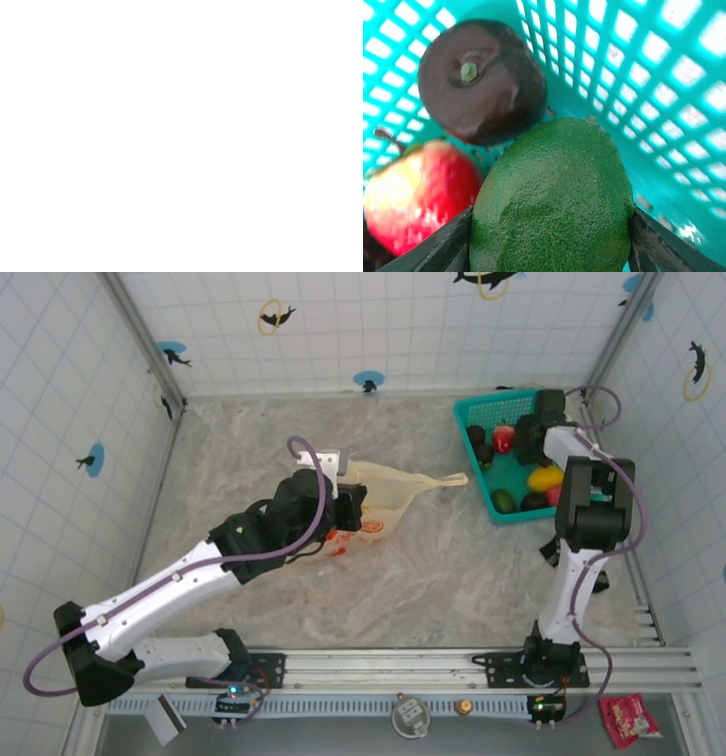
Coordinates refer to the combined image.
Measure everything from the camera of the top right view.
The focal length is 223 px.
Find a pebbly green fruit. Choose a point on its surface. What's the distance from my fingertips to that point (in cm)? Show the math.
Where the fingertips would meet: pixel (551, 217), depth ≈ 9.5 cm
Pebbly green fruit: pixel (553, 198), depth ≈ 7.0 cm
Forward = object depth - fingertip depth = 7.0 - 9.5 = -2.5 cm
Right of the fingertips ≈ 0.0 cm
Down from the fingertips ≈ -1.5 cm
Total distance = sqrt(forward^2 + right^2 + down^2) = sqrt((-2.5)^2 + 0.0^2 + (-1.5)^2) = 2.9 cm
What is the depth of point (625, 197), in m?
0.082
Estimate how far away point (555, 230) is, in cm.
6.7
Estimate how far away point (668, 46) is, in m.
0.064
